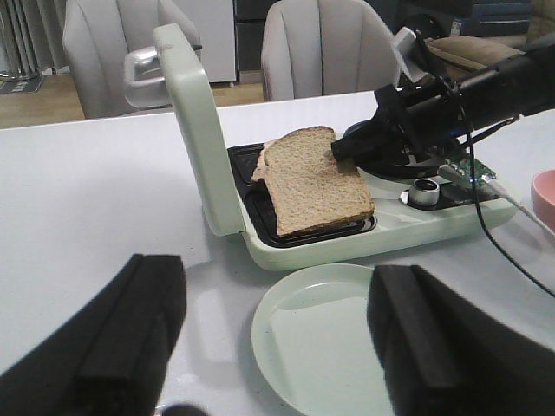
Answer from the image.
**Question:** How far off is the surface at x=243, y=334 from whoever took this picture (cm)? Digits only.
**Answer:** 41.2

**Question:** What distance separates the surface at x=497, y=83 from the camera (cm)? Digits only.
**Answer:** 39.6

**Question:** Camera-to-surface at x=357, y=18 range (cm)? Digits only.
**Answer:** 141.1

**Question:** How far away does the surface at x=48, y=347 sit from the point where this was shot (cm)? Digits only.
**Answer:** 7.5

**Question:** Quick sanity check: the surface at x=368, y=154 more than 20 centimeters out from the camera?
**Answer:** yes

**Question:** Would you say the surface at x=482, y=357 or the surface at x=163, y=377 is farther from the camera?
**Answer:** surface at x=163, y=377

